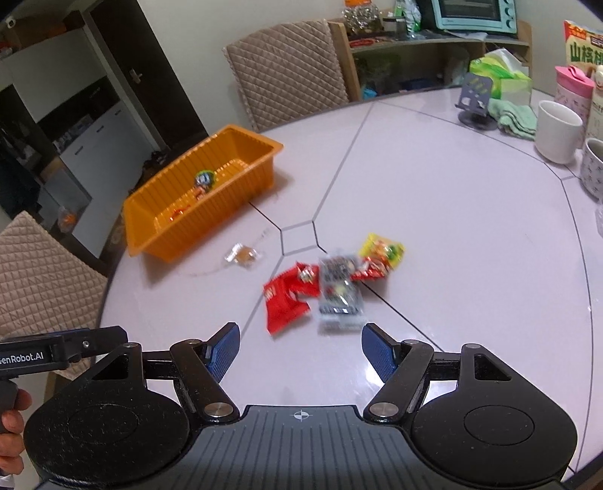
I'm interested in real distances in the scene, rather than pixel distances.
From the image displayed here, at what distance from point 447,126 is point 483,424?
0.527 meters

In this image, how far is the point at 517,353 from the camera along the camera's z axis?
0.193 meters

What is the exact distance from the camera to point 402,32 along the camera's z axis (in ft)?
2.491

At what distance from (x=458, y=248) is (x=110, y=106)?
324.0 centimetres

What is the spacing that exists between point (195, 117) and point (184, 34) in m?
1.892

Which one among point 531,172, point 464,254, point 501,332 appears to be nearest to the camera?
point 501,332

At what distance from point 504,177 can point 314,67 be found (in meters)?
0.942

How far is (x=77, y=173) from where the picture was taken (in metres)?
1.633

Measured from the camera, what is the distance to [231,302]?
33.1cm

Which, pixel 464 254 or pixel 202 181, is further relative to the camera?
pixel 202 181

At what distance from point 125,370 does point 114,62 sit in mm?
3448

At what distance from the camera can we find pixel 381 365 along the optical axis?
106mm

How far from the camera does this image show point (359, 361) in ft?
0.803

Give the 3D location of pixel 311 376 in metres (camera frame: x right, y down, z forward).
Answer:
(0.010, 0.109, 0.249)

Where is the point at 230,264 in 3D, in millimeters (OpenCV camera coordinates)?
(-95, 6, 370)

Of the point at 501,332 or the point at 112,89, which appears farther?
the point at 112,89

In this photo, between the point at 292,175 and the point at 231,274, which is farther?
the point at 292,175

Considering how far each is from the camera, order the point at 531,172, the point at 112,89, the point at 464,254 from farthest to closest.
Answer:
the point at 112,89 → the point at 531,172 → the point at 464,254

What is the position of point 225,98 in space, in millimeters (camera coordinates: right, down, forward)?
(-385, -828, 1239)

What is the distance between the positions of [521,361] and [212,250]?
0.408 metres

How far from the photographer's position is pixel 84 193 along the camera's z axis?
5.632 feet

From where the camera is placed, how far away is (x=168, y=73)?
7.223 ft

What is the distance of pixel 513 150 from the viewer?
1.122 ft
